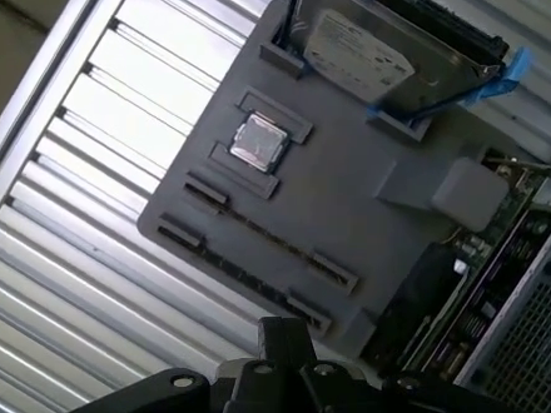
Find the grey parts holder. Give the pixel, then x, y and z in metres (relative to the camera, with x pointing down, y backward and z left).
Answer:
[347,189], at (-0.013, -0.372, -0.053)

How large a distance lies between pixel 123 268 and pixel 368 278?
0.19 meters

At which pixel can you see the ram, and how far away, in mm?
(274, 235), 370 mm

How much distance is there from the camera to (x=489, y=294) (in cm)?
36.0

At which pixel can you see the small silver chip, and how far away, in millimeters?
(258, 143), 355 millimeters

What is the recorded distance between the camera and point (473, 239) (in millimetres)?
313

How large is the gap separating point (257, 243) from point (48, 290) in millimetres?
167

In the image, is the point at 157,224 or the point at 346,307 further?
the point at 346,307

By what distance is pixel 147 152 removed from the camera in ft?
1.22

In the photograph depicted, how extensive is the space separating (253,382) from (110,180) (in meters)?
0.29

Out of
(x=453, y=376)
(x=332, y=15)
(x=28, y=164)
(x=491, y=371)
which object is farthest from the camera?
(x=28, y=164)

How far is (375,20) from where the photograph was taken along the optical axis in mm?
229

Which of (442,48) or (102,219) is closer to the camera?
(442,48)

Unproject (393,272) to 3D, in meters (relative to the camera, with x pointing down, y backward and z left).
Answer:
(0.049, -0.378, -0.088)

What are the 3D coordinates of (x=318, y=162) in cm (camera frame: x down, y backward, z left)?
(-3.3, -36.9, -3.2)

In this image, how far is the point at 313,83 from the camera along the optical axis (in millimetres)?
363

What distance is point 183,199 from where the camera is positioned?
1.184 feet

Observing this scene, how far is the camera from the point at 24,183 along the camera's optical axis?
36.9 centimetres

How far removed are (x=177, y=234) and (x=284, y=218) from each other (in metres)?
0.08

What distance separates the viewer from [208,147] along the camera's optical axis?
36.1 cm
